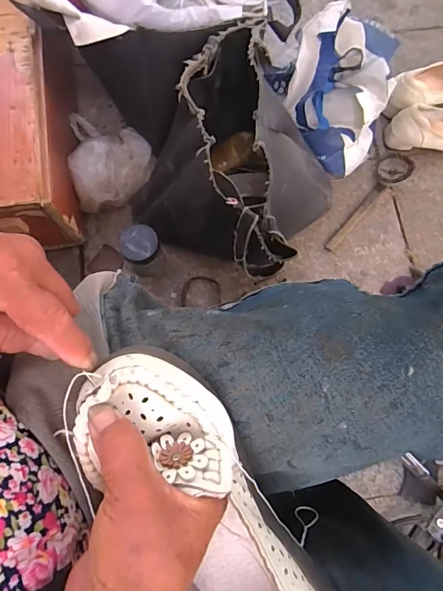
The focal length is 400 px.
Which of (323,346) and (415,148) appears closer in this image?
(323,346)

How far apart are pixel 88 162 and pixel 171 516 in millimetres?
598

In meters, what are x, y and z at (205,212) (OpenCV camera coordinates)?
(-0.021, -0.110, 0.534)

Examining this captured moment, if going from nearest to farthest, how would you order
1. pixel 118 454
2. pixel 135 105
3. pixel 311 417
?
pixel 118 454 < pixel 311 417 < pixel 135 105

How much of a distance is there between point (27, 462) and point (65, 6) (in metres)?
0.56

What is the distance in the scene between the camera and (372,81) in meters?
0.65

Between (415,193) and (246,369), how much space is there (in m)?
0.66

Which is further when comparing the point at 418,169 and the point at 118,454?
the point at 418,169

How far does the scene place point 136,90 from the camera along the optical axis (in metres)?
0.60

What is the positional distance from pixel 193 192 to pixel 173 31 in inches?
8.91

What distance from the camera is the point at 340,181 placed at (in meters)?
0.76

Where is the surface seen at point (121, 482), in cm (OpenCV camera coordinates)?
(-4.7, 8.8, 18.8)

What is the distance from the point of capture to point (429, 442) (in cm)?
26.8

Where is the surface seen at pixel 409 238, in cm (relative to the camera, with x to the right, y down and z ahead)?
(34.7, -10.6, 73.7)

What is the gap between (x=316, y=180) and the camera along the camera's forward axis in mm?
650

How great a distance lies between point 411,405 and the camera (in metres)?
0.25

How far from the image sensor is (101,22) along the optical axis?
51.4 cm

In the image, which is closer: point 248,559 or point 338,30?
point 248,559

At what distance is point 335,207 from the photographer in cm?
74.9

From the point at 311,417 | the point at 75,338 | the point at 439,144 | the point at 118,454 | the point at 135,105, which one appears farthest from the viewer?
the point at 439,144

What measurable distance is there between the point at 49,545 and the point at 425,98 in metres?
0.88

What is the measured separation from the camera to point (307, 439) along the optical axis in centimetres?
25.7

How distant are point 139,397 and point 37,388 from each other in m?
0.08
